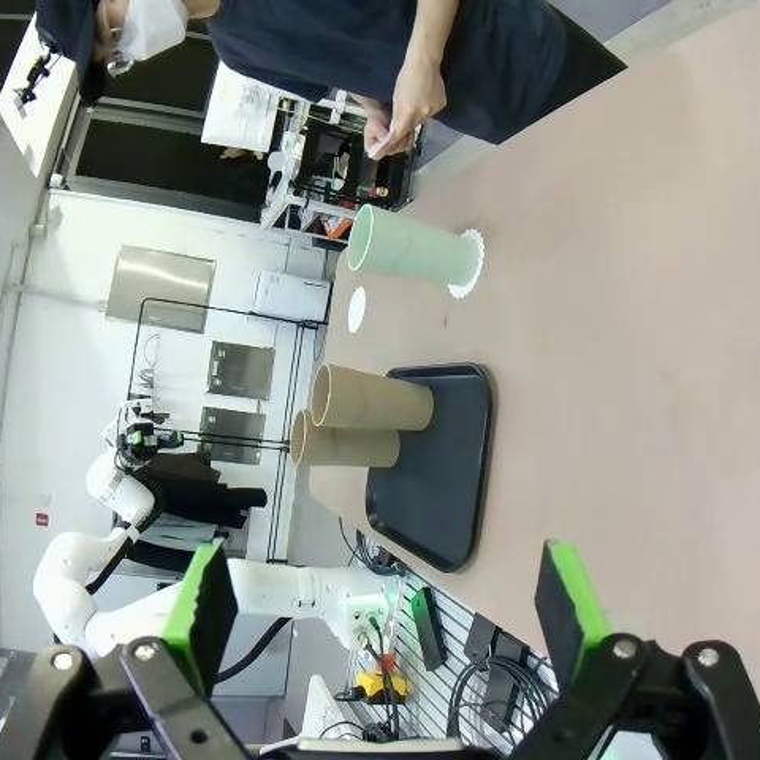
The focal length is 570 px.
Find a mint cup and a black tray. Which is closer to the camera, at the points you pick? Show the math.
Mint cup: at (388, 244), depth ≈ 67.7 cm
Black tray: at (423, 502), depth ≈ 78.5 cm
Depths: 67.7 < 78.5
Closer: mint cup
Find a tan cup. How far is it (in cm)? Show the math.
Pixel: (349, 396)
Edges: (312, 395), (433, 401)
Apparent span = √((433 − 312)² + (401 − 395)²) = 121 px
True span ≈ 17.1 cm
Depth = focal length × true span / apparent span = 570 × 17.1 / 121 = 80.6 cm
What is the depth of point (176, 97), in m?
4.401
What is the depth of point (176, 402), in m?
4.430
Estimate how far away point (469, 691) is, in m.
0.829
